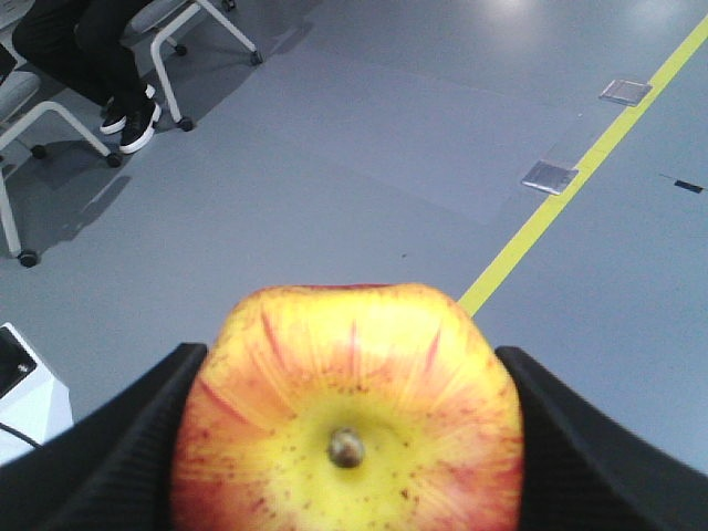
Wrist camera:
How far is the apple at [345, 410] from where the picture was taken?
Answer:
0.10 meters
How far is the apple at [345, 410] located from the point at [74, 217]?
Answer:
2.25 meters
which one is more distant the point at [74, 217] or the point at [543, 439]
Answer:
the point at [74, 217]
